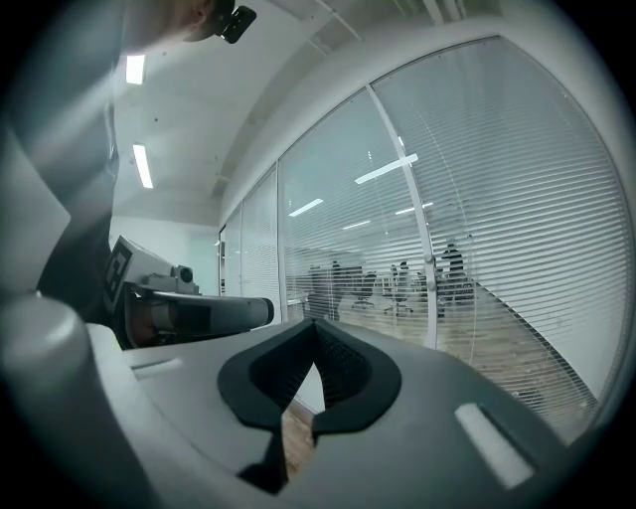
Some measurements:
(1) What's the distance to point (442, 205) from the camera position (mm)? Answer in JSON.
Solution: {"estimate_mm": 419}
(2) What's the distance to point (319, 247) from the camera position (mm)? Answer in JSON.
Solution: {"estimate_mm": 850}
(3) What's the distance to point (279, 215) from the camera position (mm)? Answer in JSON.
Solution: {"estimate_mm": 1150}
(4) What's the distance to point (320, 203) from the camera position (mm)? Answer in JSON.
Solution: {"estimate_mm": 850}
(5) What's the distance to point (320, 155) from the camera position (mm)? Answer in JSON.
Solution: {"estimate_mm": 860}
